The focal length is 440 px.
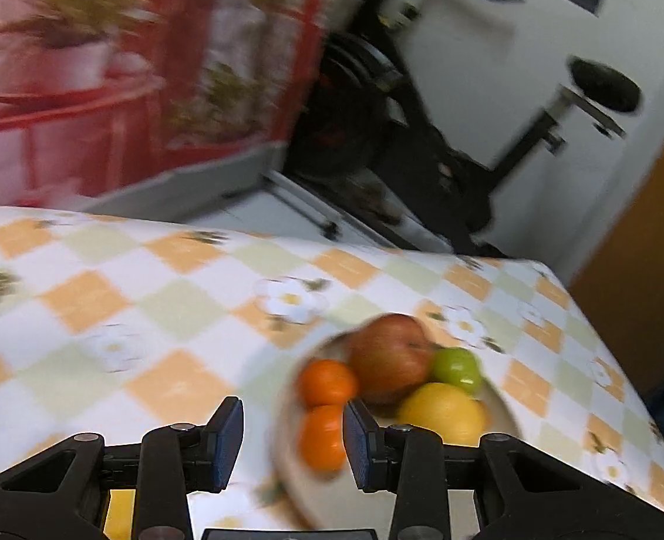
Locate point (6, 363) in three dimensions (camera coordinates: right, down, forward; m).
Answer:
(-0.219, 0.060, 0.233)

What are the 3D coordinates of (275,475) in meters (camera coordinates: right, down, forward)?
(-0.034, 0.127, 0.250)

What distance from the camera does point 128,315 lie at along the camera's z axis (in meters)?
0.304

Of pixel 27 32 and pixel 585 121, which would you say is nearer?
pixel 27 32

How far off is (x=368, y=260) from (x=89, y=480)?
15.87 inches

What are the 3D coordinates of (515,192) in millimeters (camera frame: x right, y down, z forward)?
(606, -261, 1346)

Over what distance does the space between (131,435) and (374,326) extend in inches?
6.88

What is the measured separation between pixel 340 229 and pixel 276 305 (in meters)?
1.022

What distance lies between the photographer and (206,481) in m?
0.098

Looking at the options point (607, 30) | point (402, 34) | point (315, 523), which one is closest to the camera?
point (315, 523)

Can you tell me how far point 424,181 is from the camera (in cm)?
123.8

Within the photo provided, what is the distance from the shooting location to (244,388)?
0.955 ft

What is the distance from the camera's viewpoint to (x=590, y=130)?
112.7 cm

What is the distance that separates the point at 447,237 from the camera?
1.269m

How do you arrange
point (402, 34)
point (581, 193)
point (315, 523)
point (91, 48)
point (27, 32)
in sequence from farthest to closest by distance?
point (402, 34)
point (581, 193)
point (91, 48)
point (27, 32)
point (315, 523)

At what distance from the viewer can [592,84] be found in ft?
2.669

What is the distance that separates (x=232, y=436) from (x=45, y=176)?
773 millimetres

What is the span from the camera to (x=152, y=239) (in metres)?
0.377

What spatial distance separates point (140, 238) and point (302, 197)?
1.025 m

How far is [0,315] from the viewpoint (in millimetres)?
257

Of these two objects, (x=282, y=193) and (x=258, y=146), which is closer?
(x=258, y=146)

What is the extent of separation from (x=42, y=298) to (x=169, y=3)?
2.162 feet
